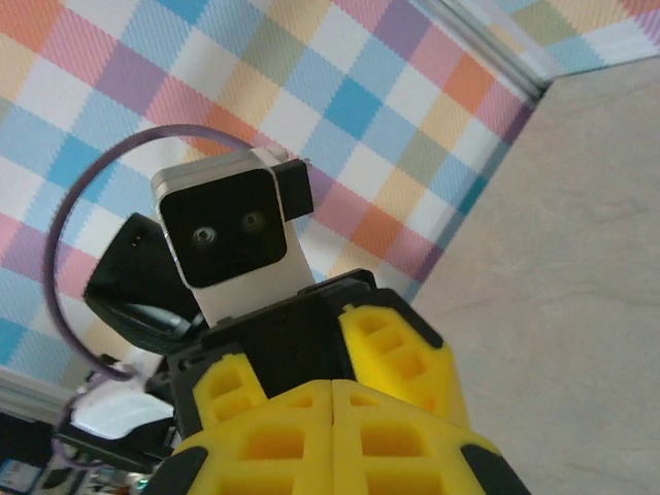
point (542, 174) distance from viewpoint (millimeters) ... 670
nearest to cam (point (272, 231)|point (62, 46)) ... point (272, 231)
depth reading for point (469, 150) (millimeters) ... 841
point (157, 352) depth (from camera) (millimeters) ... 269
point (91, 249) camera range (millimeters) ... 724
point (224, 96) z-depth (millimeters) ... 716
estimated 3D distance, point (542, 174) to point (469, 150) (millimeters) ... 199
